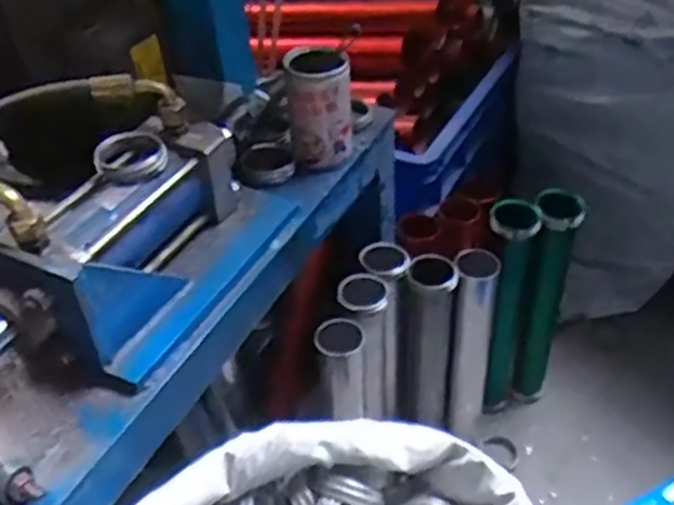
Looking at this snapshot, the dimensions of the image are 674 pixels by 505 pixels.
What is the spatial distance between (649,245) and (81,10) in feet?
2.91

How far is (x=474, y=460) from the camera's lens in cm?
54.0

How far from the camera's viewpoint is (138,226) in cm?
63.1

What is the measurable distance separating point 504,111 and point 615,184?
8.22 inches

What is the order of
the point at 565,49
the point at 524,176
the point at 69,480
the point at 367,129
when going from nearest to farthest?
the point at 69,480 < the point at 367,129 < the point at 565,49 < the point at 524,176

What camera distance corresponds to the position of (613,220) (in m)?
1.19

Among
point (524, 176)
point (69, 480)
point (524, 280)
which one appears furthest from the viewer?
point (524, 176)

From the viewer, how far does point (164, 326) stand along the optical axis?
2.037 feet

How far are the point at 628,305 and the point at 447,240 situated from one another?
0.46 m

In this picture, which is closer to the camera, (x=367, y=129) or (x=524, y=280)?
(x=367, y=129)

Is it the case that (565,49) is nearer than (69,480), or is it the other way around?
(69,480)

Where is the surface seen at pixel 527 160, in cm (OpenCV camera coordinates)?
(30.9, -14.9, 124.4)

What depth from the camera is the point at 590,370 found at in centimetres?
122.1

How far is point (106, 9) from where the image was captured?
0.72m

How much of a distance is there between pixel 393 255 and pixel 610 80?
0.45m

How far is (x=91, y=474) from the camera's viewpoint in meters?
0.55

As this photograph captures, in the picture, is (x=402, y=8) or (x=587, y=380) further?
(x=587, y=380)

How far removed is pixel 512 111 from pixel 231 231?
0.67 metres

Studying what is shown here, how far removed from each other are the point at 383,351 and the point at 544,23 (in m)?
0.55

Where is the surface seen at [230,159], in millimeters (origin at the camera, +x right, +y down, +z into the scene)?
(-99, -87, 717)

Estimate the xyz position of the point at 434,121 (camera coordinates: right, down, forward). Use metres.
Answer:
(0.143, -0.191, 1.121)

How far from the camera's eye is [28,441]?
21.74 inches

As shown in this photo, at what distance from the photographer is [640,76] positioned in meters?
1.07
